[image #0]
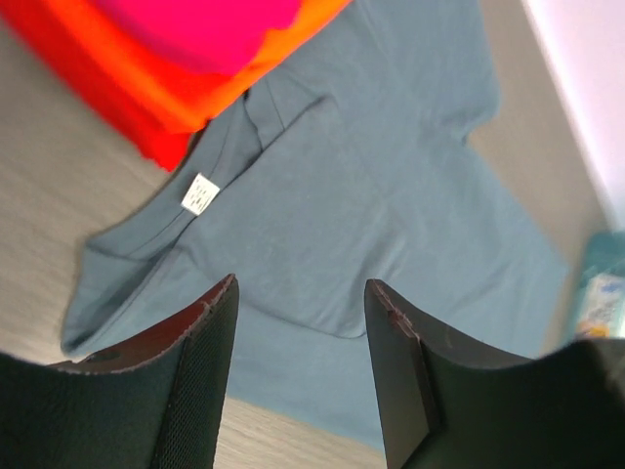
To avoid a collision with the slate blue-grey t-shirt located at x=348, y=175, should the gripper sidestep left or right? left
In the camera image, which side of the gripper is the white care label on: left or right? left
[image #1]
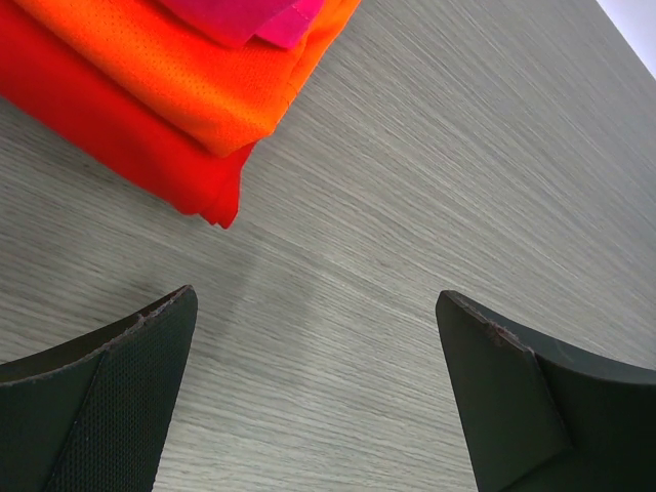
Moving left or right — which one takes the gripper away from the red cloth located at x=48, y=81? right
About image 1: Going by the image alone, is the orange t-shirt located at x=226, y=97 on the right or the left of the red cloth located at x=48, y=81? right
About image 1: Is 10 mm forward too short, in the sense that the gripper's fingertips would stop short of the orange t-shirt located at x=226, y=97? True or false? True
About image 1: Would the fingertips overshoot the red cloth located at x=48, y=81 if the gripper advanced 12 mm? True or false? False
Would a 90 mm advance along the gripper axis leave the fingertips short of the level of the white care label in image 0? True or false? True
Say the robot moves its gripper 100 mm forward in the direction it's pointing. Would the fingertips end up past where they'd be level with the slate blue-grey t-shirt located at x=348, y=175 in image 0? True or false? False
